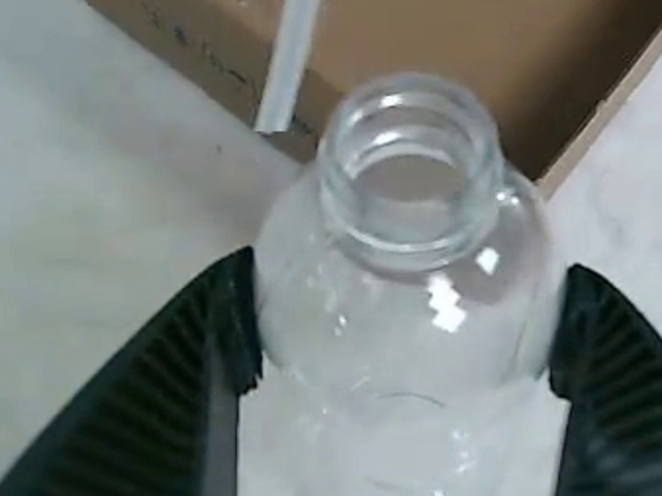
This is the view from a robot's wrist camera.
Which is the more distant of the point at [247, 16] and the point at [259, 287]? The point at [247, 16].
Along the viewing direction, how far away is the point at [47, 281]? 0.252 m.
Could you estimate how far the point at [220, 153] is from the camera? 0.274 m.
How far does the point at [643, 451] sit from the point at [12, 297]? 0.195 m.
